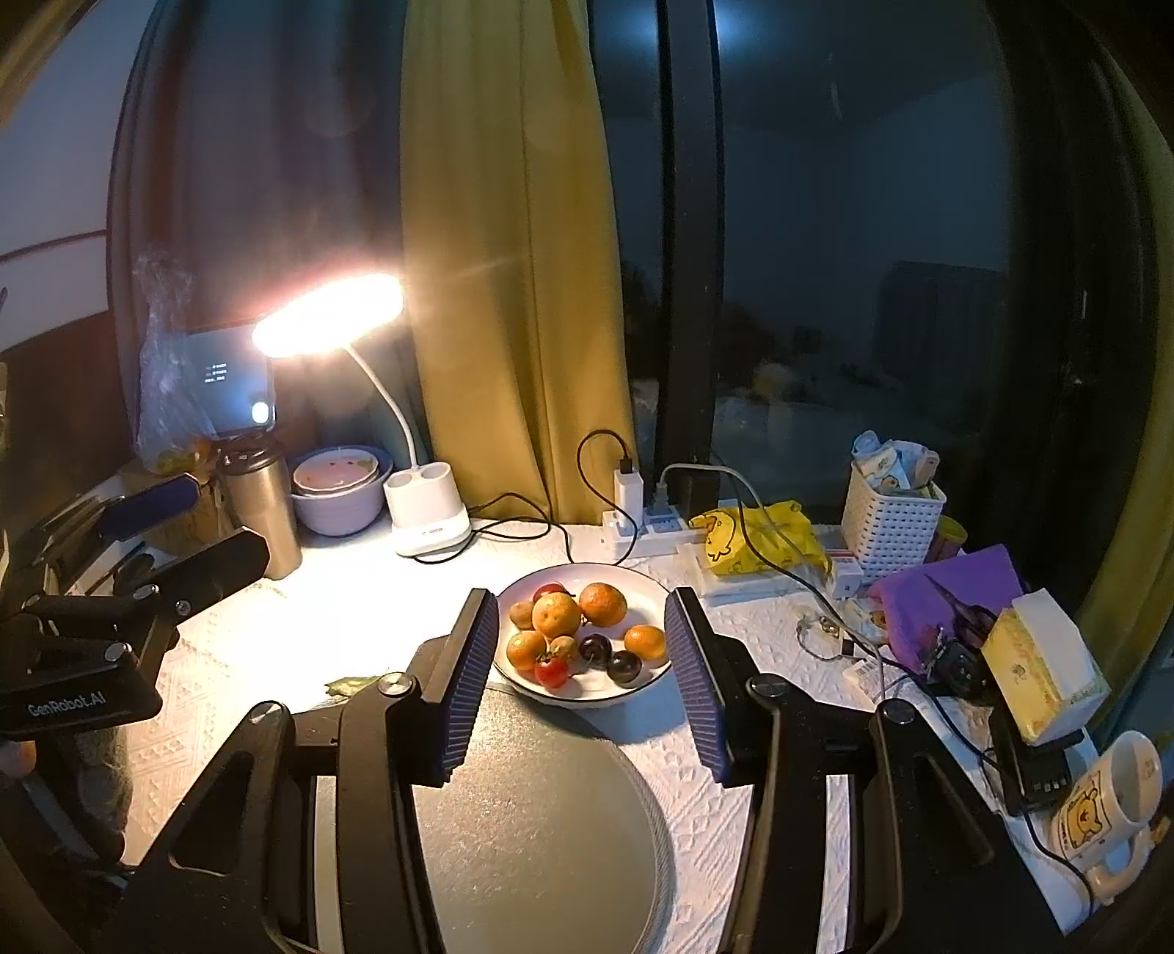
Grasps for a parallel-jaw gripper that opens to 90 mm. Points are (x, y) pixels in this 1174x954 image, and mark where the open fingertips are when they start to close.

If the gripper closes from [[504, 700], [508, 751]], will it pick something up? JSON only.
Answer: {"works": false, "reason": "finger_hits_object"}

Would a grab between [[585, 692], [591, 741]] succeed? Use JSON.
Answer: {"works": true}

